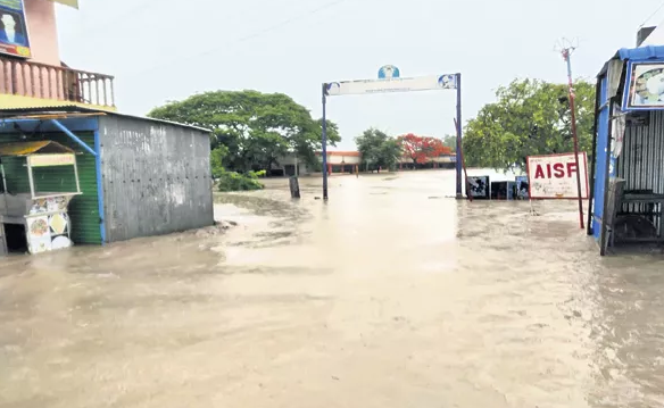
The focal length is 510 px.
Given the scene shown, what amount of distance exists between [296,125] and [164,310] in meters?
43.8

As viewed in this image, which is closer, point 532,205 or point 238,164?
point 532,205

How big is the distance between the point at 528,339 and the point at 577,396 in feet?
3.61

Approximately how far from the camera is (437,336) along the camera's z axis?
4693 millimetres

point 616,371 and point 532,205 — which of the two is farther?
point 532,205

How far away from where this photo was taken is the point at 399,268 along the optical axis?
7721mm

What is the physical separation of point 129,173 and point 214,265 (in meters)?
4.06

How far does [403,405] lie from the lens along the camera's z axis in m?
3.41

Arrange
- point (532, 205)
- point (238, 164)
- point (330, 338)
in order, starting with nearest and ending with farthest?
point (330, 338), point (532, 205), point (238, 164)

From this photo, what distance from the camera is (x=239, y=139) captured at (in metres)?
45.2

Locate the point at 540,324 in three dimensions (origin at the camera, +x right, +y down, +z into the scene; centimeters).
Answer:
(204, 118, 500)

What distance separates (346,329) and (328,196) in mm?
20343

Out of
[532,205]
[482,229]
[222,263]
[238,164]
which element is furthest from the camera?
[238,164]

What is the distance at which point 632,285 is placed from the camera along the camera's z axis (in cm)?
641

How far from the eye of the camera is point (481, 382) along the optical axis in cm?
373

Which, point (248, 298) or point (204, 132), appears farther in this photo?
point (204, 132)

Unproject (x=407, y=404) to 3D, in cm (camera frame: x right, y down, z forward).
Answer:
(51, 134, 342)

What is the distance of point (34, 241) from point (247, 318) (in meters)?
6.14

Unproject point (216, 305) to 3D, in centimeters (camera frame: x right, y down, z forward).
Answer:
(-133, 117, 588)

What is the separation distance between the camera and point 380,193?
27095 mm

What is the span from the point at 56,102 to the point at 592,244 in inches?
548

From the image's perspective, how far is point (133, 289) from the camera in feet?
22.0

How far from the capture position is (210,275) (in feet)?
24.6
